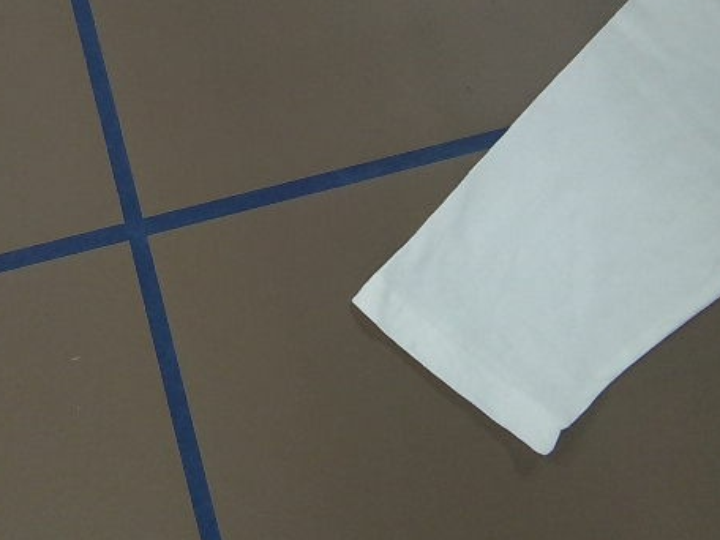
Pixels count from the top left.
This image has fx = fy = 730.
Q1. depth of the surface at x=261, y=428
a) 386 millimetres
b) 776 millimetres
A1. a)

Q2. How far away from the viewer does the surface at x=174, y=127 sit?
a) 405 millimetres
b) 230 millimetres
A2. a)

Q3. What depth would a depth sensor at the camera report for the surface at x=569, y=232?
a) 880 millimetres
b) 611 millimetres
c) 295 millimetres
d) 424 millimetres
A3. d)

Q4. Estimate how far from the lens the surface at x=526, y=24 is.
a) 168 millimetres
b) 103 millimetres
c) 272 millimetres
d) 442 millimetres
A4. d)

Q5. Need depth of the surface at x=141, y=291 from the camera.
a) 607 millimetres
b) 249 millimetres
c) 389 millimetres
A5. c)

Q6. Work out how far the surface at x=676, y=2 is from the camera's viewpoint.
a) 209 millimetres
b) 457 millimetres
c) 96 millimetres
A6. b)

